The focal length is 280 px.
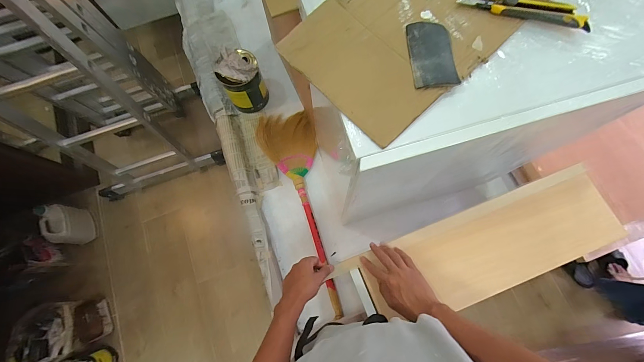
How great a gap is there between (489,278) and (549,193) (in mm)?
251

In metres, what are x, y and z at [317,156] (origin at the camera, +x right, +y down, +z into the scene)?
(-0.018, -0.097, 1.088)

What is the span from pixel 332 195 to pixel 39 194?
1.292 metres

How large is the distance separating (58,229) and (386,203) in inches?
55.51

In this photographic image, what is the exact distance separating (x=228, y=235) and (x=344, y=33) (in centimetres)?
116.6

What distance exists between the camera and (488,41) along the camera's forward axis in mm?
440

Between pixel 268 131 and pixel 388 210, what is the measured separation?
1.801 ft

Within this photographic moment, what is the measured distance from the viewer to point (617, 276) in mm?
1220

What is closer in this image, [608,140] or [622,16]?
[622,16]

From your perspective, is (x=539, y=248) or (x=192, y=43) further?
(x=192, y=43)

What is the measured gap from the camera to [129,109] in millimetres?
1048

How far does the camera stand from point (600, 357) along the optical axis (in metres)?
1.202

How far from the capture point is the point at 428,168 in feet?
3.184

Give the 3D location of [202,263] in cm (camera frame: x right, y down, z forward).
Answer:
(-56.9, 39.6, 133.3)

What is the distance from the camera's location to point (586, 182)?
645 millimetres

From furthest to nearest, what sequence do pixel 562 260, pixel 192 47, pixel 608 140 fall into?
pixel 192 47, pixel 608 140, pixel 562 260

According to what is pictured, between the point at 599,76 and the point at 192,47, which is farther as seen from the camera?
the point at 192,47

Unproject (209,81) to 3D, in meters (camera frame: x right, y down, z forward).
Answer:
(-0.497, -0.440, 1.230)

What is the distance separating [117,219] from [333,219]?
1157mm

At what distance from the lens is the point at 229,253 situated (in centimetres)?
134.6

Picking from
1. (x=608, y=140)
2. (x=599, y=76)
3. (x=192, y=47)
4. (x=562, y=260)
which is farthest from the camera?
(x=192, y=47)

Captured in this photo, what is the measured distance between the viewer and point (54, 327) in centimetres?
117.3

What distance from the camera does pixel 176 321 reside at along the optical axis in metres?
1.272
